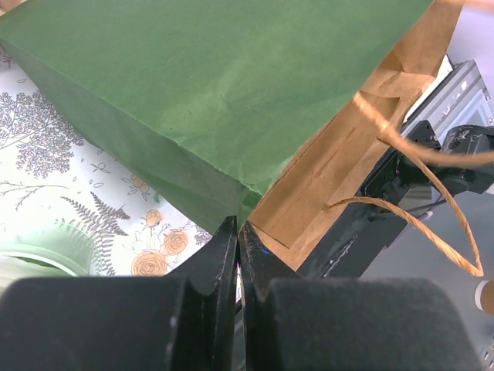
The bag seen at x=204, y=94 is to the right of the end effector, true? Answer in JSON.
Answer:
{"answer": false}
Give me the depth of the bag seen at x=204, y=94. Report lengths in metres. Answer in JSON.
Answer:
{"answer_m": 0.133}
